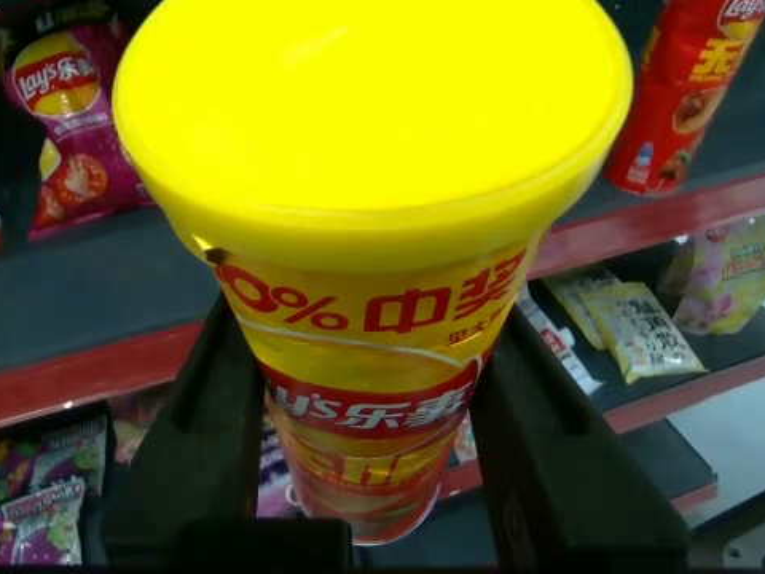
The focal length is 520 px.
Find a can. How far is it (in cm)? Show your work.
Position in the image: (706, 29)
Endpoints: (641, 68), (718, 106)
Apparent size = √((718 - 641)² + (106 - 68)²) = 86 px
Physical size ≈ 6.9 cm
Distance = focal length · physical size / apparent size = 520 · 6.9 / 86 = 41.7 cm
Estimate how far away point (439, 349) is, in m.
0.072
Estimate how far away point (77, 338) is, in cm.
38.1
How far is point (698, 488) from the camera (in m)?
1.089
